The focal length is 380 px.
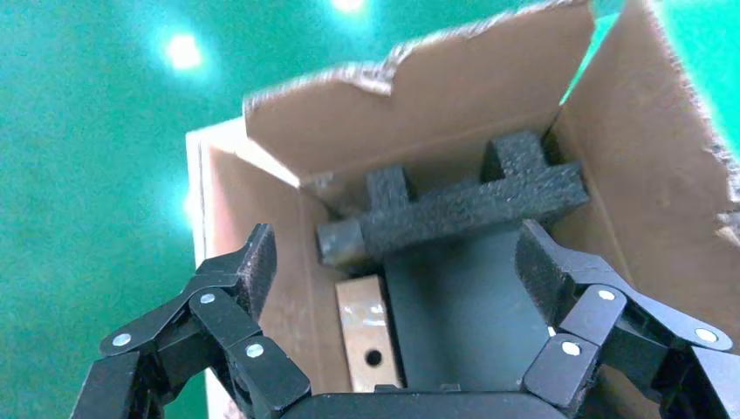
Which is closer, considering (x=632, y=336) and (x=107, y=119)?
(x=632, y=336)

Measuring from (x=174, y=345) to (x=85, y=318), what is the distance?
1.623 ft

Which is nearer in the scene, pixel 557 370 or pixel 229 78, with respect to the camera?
pixel 557 370

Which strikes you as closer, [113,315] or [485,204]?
[485,204]

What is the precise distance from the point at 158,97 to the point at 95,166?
0.411 ft

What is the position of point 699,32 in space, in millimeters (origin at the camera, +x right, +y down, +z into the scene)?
(318, -176, 366)

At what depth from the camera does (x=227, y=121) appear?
0.445 m

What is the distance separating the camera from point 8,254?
510 mm

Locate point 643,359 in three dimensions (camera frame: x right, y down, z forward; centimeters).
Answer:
(7.1, 3.8, 9.9)

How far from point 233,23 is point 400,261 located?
37.1 cm

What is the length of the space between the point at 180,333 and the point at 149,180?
449 mm

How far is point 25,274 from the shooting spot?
0.500m

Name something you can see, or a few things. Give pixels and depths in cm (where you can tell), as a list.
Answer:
- black foam block (462, 209): 30.3 cm
- cardboard box (366, 337)

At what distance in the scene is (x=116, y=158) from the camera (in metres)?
0.493

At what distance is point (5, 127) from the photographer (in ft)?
1.756

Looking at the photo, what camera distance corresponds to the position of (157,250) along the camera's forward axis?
464 mm

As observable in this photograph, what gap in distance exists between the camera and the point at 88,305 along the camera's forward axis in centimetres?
47.4

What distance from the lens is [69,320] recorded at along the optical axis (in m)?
0.477
